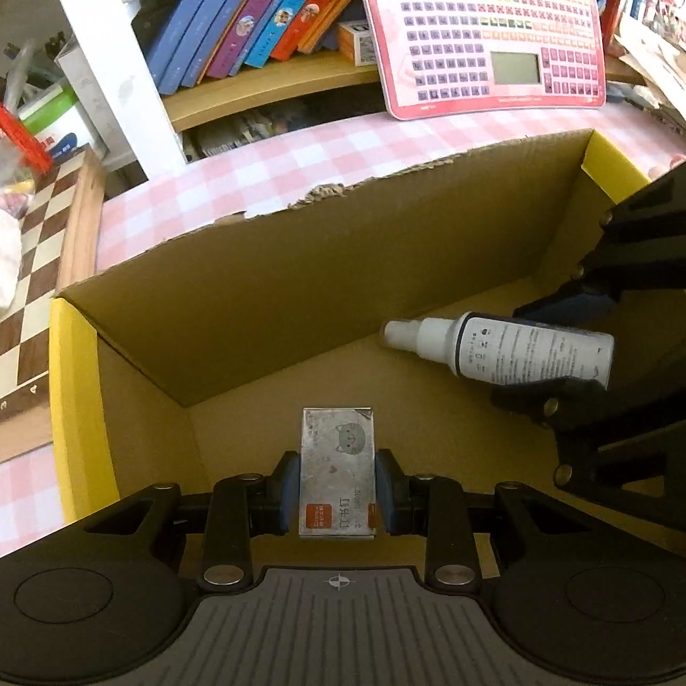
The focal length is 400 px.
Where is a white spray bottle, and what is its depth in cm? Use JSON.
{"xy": [514, 349], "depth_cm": 15.4}
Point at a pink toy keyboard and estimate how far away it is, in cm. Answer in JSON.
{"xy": [493, 53], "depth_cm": 28.4}
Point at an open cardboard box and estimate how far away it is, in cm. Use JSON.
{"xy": [256, 296], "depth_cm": 15.2}
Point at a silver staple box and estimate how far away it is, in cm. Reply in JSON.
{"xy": [339, 465], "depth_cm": 14.6}
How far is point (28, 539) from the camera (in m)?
0.183
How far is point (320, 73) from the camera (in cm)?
30.8
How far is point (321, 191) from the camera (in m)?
0.122
